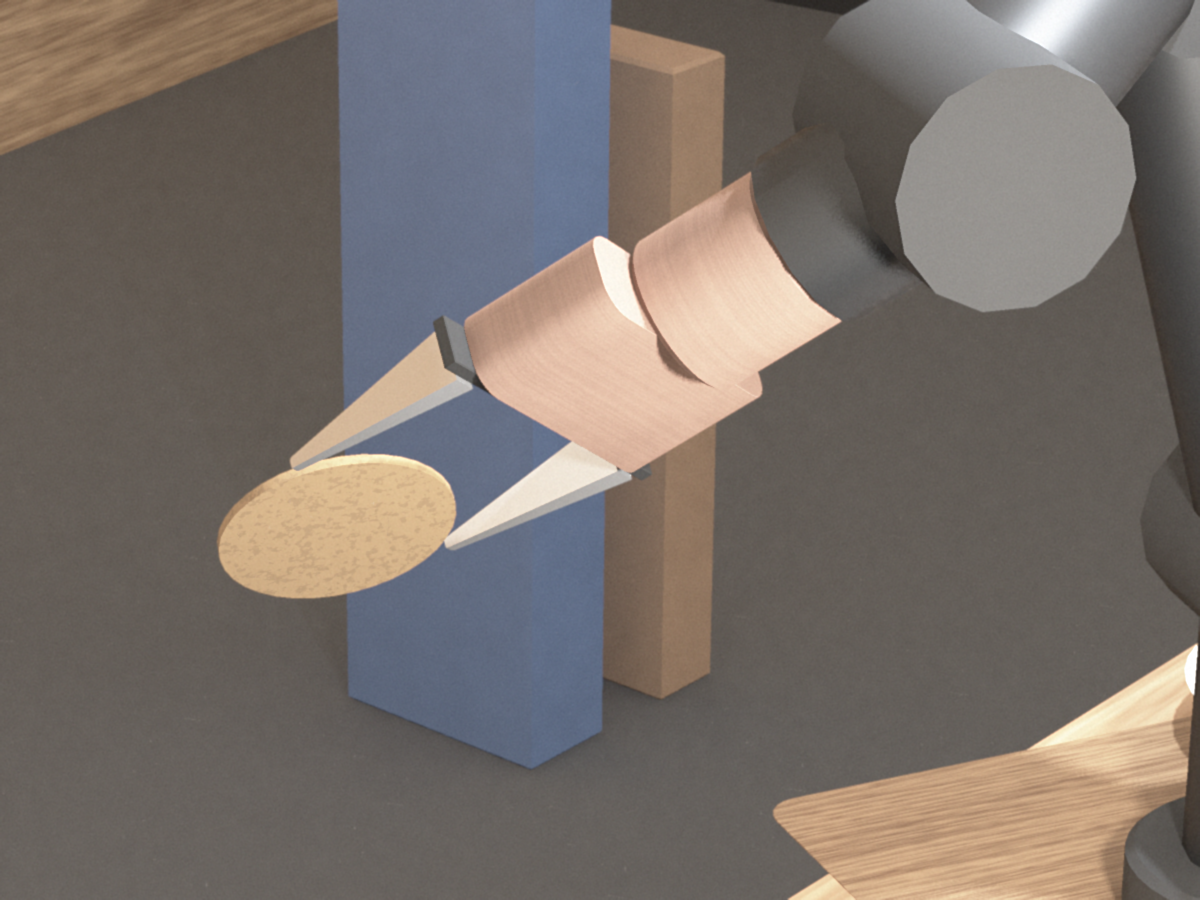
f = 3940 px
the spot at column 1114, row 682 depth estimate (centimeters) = 365
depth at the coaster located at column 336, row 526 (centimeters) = 158
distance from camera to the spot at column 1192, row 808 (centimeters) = 177
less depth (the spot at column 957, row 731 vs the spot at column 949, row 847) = spot at column 949, row 847
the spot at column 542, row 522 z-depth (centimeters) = 338
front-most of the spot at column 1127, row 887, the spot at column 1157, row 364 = spot at column 1127, row 887
